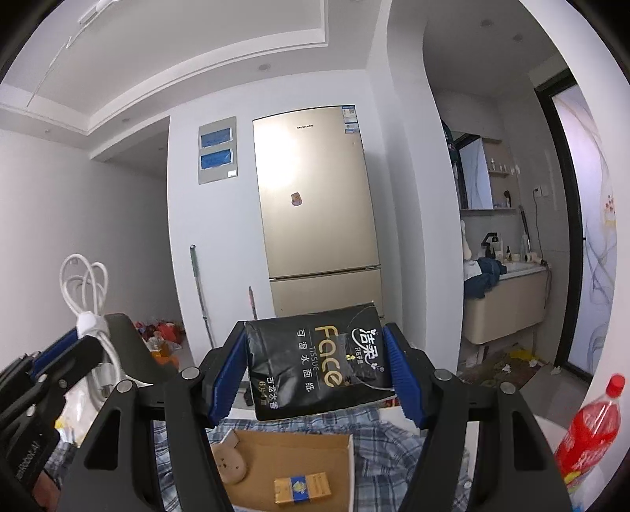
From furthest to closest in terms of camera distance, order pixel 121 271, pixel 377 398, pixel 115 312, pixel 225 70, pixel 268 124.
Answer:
pixel 121 271 → pixel 115 312 → pixel 225 70 → pixel 268 124 → pixel 377 398

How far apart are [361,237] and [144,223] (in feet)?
10.241

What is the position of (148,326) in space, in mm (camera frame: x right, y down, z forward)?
(-2192, 836, 2574)

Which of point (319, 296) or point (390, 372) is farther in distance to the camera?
point (319, 296)

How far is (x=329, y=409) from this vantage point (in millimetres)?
90

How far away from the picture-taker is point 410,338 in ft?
4.819

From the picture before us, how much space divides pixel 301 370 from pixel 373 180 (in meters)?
1.628

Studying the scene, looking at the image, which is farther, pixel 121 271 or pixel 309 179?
pixel 121 271

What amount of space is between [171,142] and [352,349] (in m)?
2.194

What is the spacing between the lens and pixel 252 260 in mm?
1643

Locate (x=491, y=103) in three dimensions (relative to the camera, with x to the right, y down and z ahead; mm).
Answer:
(1612, -1454, 1385)

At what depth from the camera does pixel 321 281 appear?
1114 mm

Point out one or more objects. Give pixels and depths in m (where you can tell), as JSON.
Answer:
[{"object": "gold fridge", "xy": [315, 205], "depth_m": 1.081}, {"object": "red bottle", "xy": [591, 429]}, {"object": "black tissue pack", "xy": [319, 366], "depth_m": 0.098}, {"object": "yellow-blue packet", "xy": [301, 488]}, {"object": "blue plaid cloth", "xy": [375, 423], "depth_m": 0.406}, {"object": "open cardboard box", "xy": [315, 453], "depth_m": 0.350}]

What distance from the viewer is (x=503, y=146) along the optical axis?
1397 mm

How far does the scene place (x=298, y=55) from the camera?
1260 millimetres

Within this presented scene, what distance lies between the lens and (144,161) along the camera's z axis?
2.377 meters

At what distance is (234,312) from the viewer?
1691 millimetres

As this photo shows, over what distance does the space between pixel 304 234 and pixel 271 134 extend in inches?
20.78
